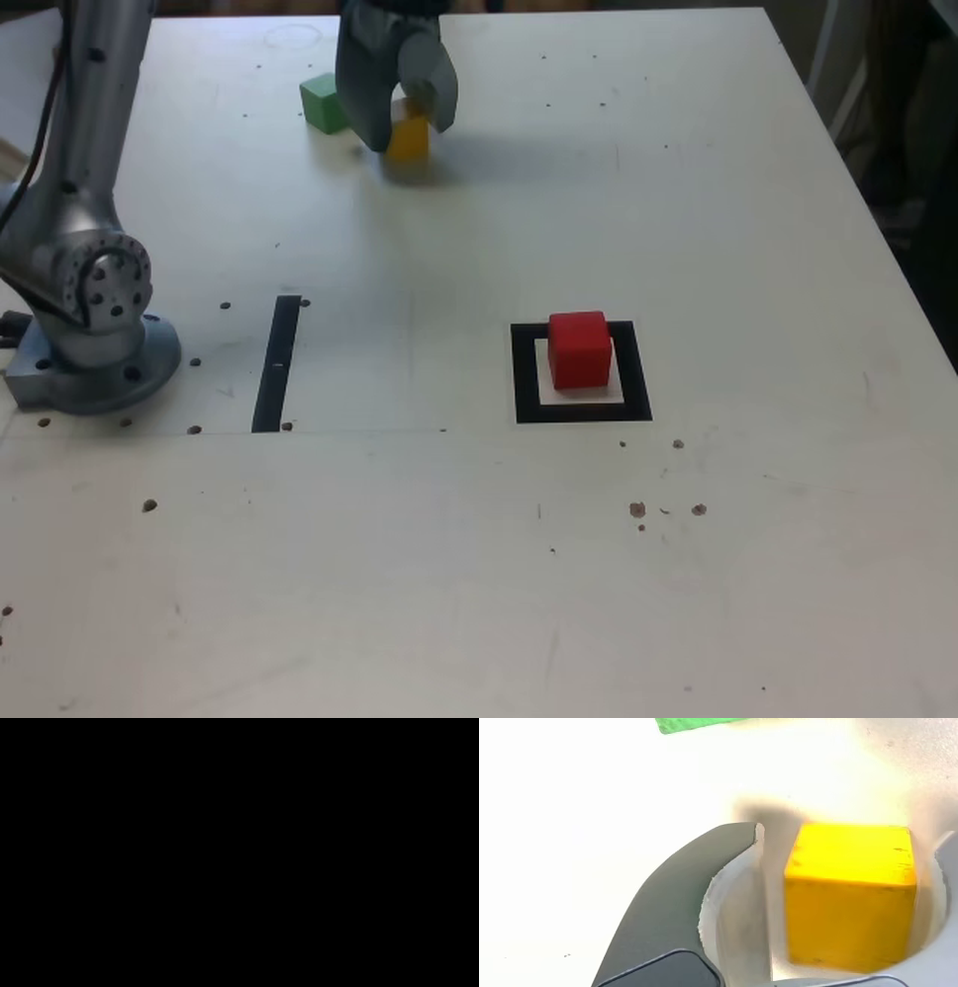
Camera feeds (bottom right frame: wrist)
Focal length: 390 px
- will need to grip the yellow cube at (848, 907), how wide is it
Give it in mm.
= 38
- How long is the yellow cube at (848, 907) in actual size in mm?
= 54
